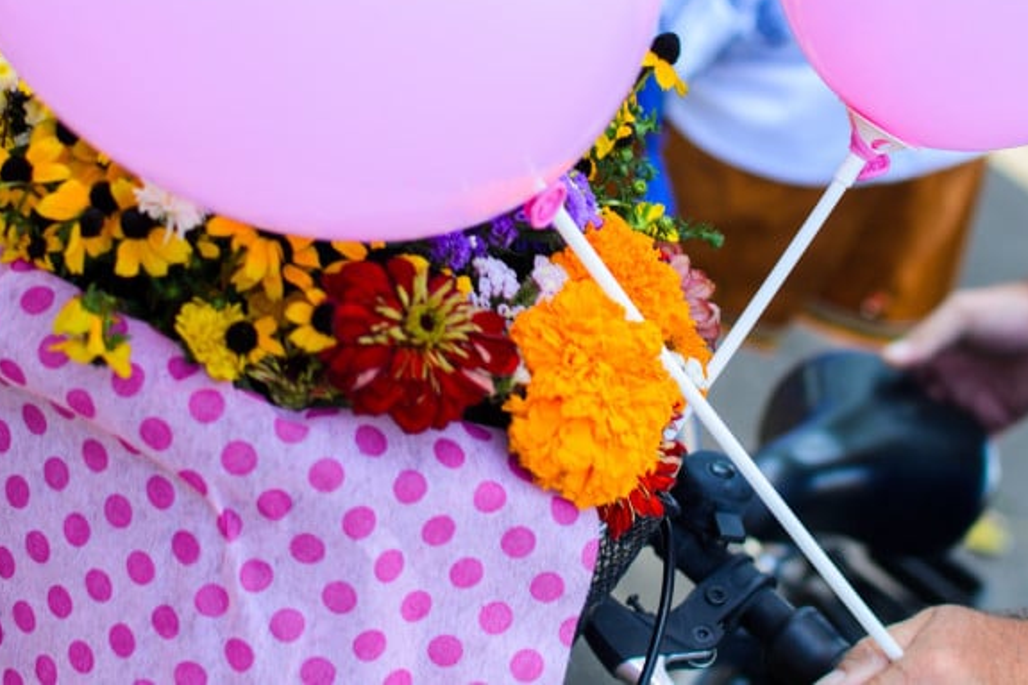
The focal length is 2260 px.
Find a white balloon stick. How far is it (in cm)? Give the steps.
Location: (733, 444)
Edge pixels: (558, 211), (894, 659)
Size in pixels = sqrt((894 - 558)^2 + (659 - 211)^2) = 560 px
Real size ≈ 23.1 cm
Depth = focal length * real size / size in pixels = 2260 * 23.1 / 560 = 93.2 cm
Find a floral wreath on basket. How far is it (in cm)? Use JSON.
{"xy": [329, 295], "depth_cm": 87.8}
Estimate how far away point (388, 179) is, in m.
0.81
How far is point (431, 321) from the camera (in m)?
0.88
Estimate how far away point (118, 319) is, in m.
0.88
